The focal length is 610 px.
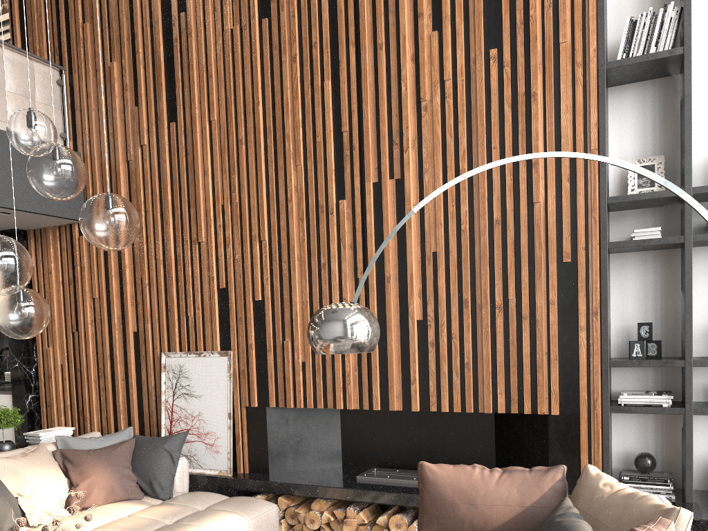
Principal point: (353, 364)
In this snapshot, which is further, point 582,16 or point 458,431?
point 458,431

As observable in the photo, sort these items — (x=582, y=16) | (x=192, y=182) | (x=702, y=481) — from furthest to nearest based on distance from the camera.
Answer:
(x=192, y=182) → (x=702, y=481) → (x=582, y=16)

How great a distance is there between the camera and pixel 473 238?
157 inches

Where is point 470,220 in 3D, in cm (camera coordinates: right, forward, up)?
(77, 399, 95)

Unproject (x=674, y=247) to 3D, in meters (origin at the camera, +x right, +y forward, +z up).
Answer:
(2.03, 3.83, 0.74)

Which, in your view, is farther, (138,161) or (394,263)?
(138,161)

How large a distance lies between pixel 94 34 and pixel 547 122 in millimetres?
4023

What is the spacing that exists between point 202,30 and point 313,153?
4.70ft

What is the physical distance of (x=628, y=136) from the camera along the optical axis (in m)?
4.00

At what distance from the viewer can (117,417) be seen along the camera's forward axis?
17.8 feet

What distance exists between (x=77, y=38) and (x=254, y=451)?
12.9ft

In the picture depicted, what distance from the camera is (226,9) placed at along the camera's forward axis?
183 inches

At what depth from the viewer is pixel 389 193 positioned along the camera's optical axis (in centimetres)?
421

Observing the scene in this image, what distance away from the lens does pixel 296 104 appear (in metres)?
4.44

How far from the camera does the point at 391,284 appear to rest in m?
4.23

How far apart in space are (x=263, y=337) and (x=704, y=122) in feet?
10.9

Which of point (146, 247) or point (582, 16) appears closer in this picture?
point (582, 16)

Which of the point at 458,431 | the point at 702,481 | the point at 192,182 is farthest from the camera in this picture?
the point at 192,182

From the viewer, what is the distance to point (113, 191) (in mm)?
5274

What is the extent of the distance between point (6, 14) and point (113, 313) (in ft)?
12.2

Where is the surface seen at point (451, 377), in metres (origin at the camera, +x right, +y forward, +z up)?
(0.67, 4.12, -0.09)

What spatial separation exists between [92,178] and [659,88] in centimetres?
452

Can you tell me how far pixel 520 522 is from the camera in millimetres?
2922
